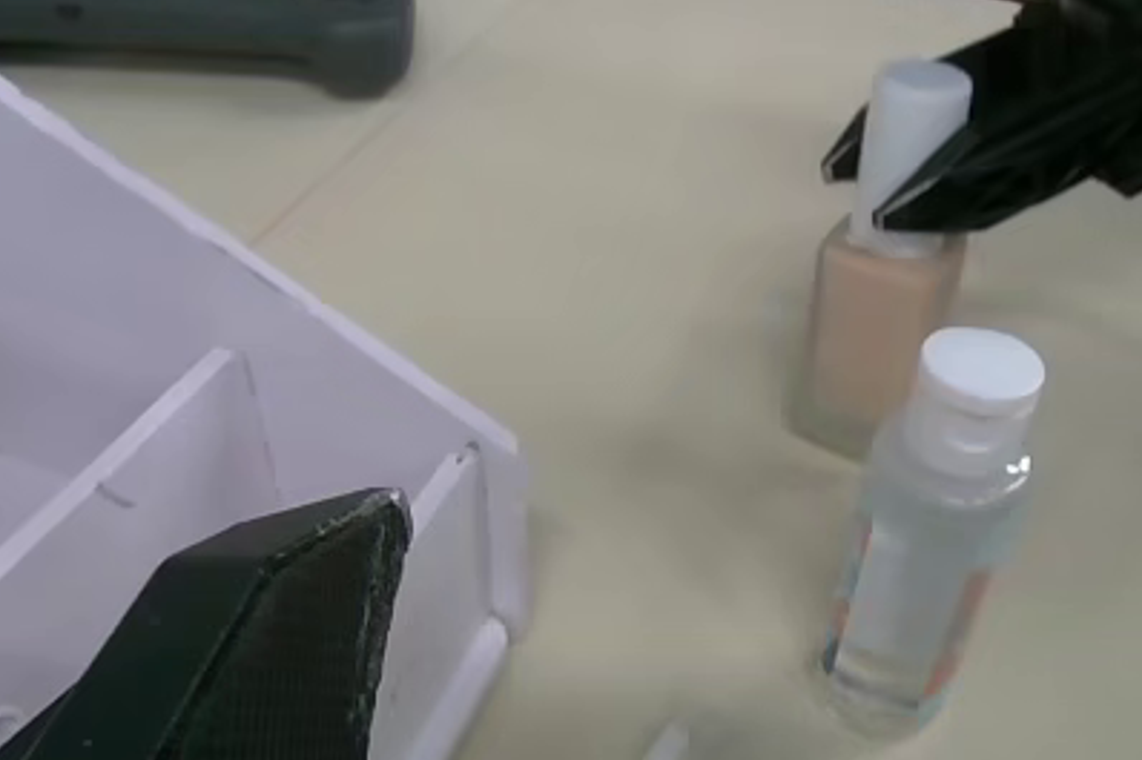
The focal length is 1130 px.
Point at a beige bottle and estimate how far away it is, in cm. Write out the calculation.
Pixel: (882, 296)
Opposite edges: (834, 448), (949, 66)
Size in the image = √((949 - 834)² + (448 - 66)²) = 399 px
True size ≈ 11.2 cm
Distance = focal length × true size / size in the image = 1130 × 11.2 / 399 = 31.7 cm
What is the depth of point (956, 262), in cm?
30.9
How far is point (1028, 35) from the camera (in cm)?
30.2
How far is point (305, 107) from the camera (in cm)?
46.9
